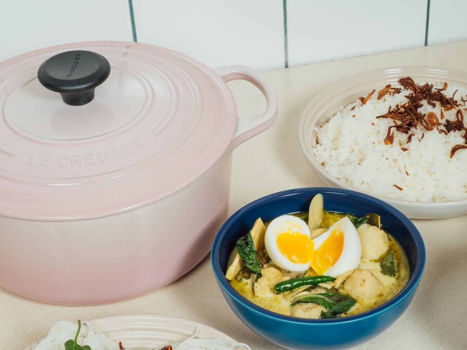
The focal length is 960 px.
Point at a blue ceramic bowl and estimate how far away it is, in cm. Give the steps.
Pixel: (324, 327)
Opposite edges: (213, 269), (421, 274)
Size in the image = √((421 - 213)² + (274 - 269)²) = 208 px
True size ≈ 16.0 cm
Distance = focal length × true size / size in the image = 960 × 16.0 / 208 = 73.8 cm
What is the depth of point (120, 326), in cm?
76.4
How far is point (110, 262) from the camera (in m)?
0.766
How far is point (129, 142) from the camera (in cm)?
75.5
